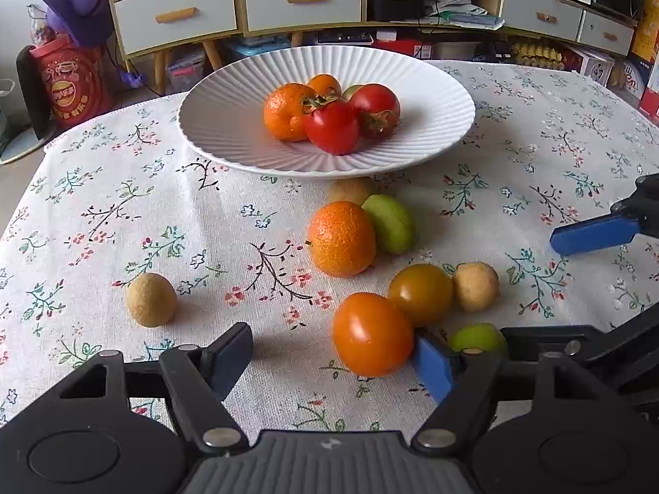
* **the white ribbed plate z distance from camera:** 241mm
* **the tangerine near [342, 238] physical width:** 31mm
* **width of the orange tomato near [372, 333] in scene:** 32mm
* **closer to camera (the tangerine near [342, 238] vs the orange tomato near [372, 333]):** the orange tomato
